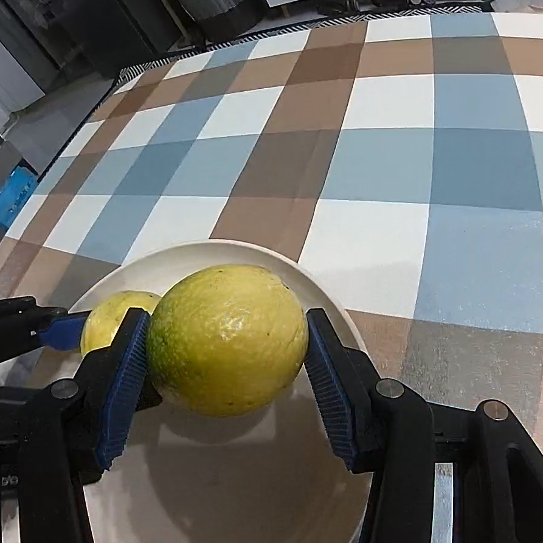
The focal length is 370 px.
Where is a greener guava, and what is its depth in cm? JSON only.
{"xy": [225, 338], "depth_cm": 9.4}
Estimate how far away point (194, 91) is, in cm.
38.7
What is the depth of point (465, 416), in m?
0.067
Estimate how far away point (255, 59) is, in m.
0.371
